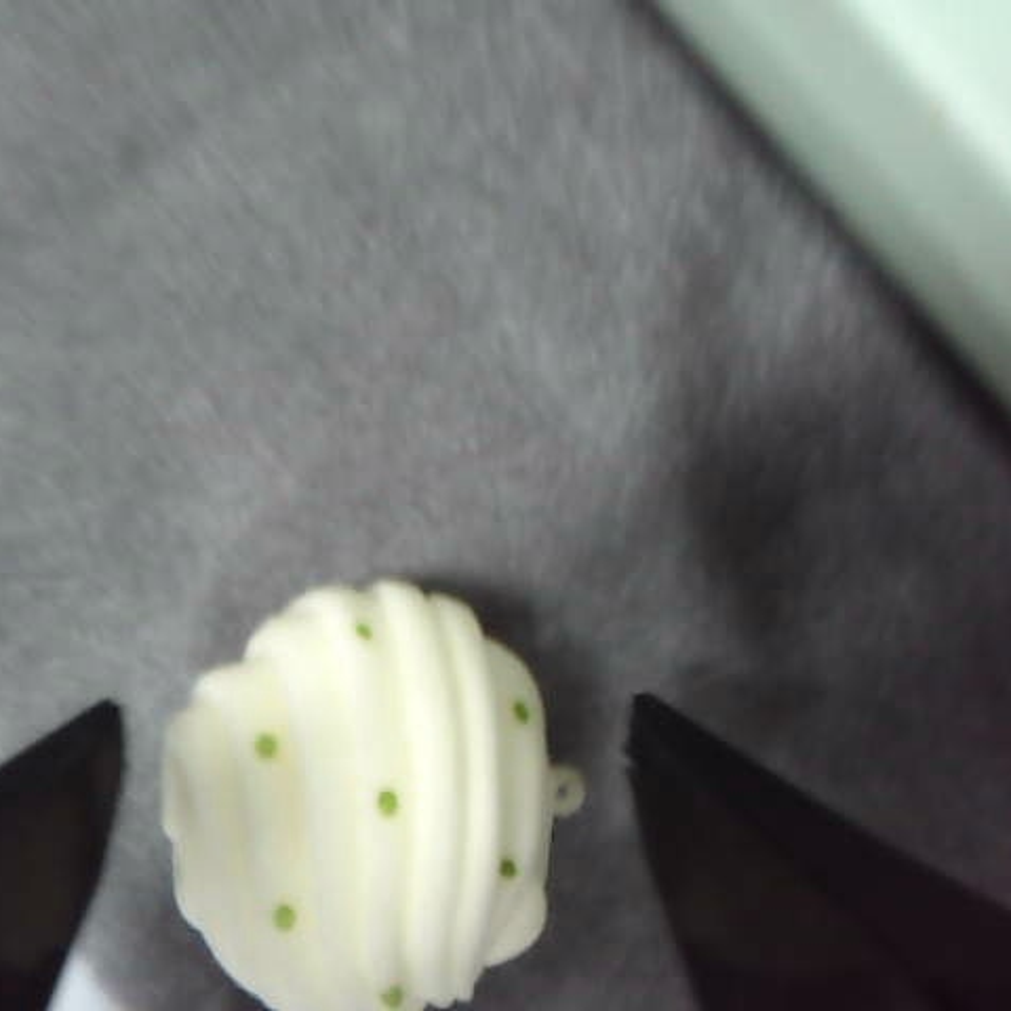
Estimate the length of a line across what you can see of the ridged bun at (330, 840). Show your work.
Physical size ≈ 5.4 cm
Edges: (206, 947), (530, 670)
Size in pixels = √((530 - 206)² + (947 - 670)²) = 426 px
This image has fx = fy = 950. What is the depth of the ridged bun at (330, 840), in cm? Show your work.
Distance = focal length · physical size / size in pixels = 950 · 5.4 / 426 = 12.0 cm
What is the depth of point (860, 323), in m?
0.15
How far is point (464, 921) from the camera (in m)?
0.11
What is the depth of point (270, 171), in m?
0.15
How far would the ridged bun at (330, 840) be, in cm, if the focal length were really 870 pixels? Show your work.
Distance = focal length · physical size / size in pixels = 870 · 5.4 / 426 = 11.0 cm
